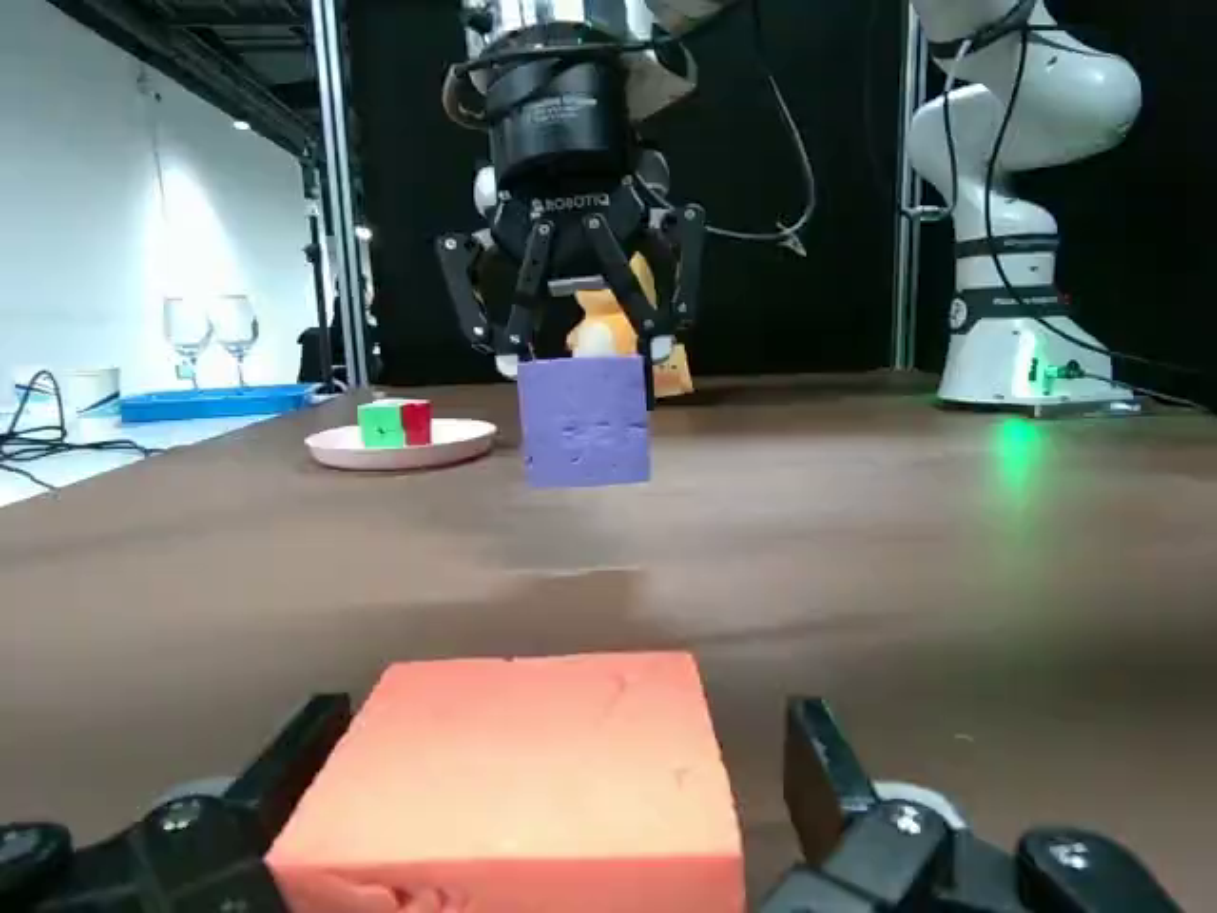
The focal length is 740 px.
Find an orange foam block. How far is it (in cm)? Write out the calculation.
Position in the image: (487, 784)
Edge pixels: (314, 782), (727, 782)
Apparent size = 727 - 314 = 413 px
Actual size ≈ 6.4 cm
Depth = focal length * actual size / apparent size = 740 * 6.4 / 413 = 11.5 cm
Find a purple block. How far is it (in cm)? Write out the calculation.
Position in the image: (584, 419)
Edge pixels: (579, 359), (589, 486)
Apparent size = sqrt((589 - 579)^2 + (486 - 359)^2) = 127 px
Actual size ≈ 5.5 cm
Depth = focal length * actual size / apparent size = 740 * 5.5 / 127 = 32.0 cm
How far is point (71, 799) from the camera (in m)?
0.207
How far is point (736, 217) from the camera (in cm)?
152.6
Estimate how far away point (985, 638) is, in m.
0.288
